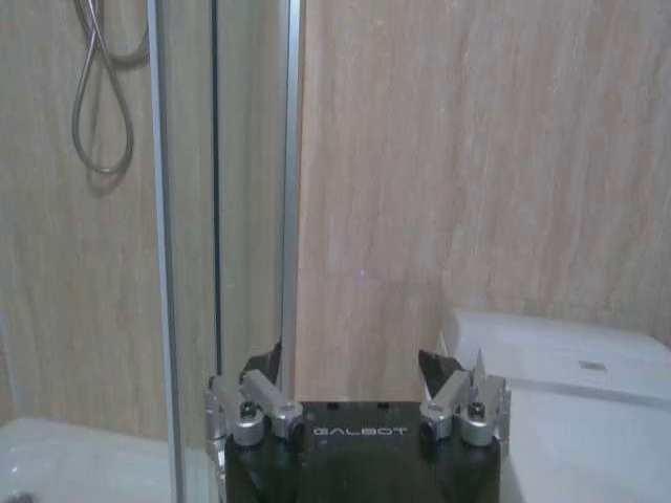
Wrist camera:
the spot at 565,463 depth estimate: 17.3 inches
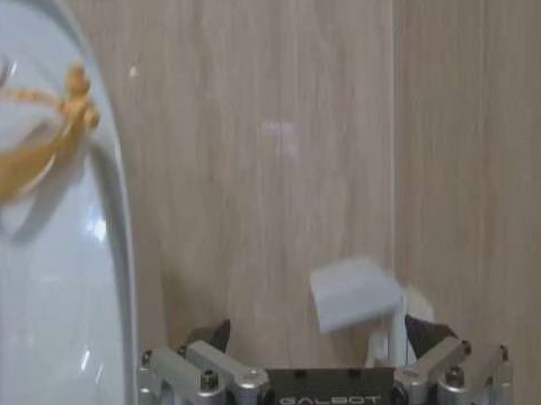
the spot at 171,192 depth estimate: 22.4 inches
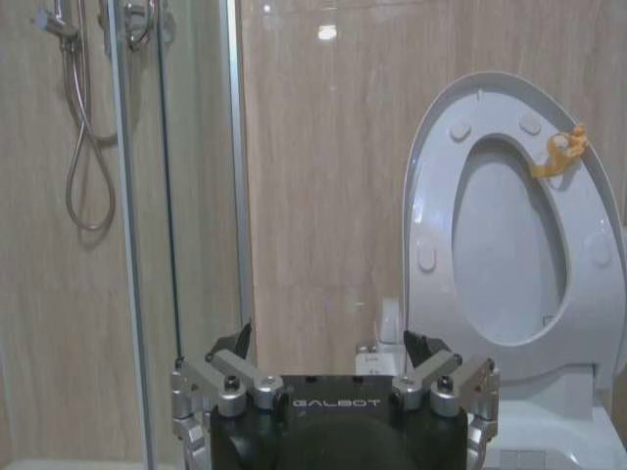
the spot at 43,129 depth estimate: 38.1 inches
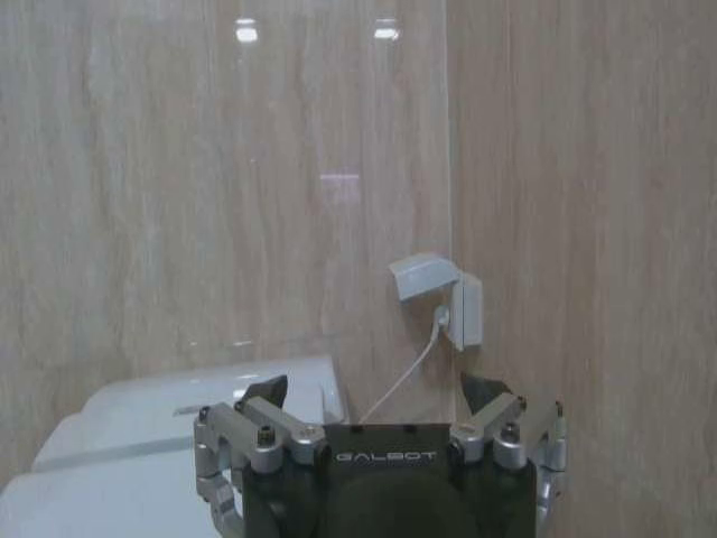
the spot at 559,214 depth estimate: 17.2 inches
